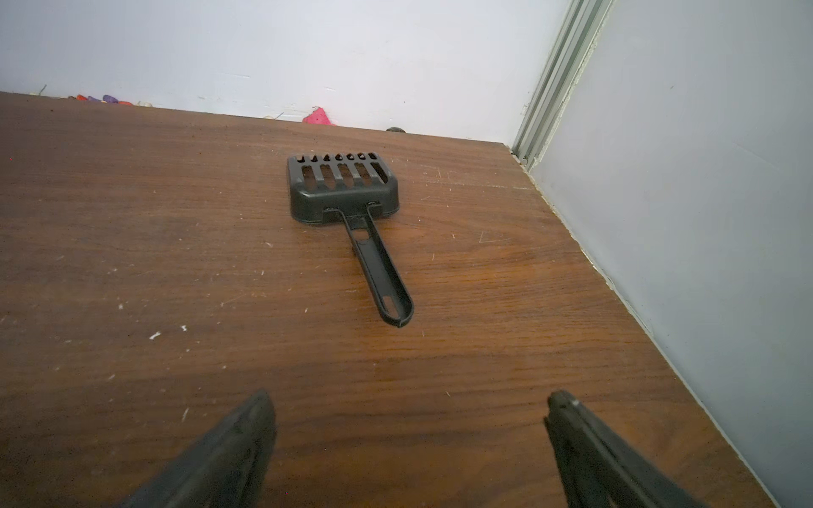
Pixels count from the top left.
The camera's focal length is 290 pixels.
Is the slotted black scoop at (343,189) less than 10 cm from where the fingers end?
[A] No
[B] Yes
A
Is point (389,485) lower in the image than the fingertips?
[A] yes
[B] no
A
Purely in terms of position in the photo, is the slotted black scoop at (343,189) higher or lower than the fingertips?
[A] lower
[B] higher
B
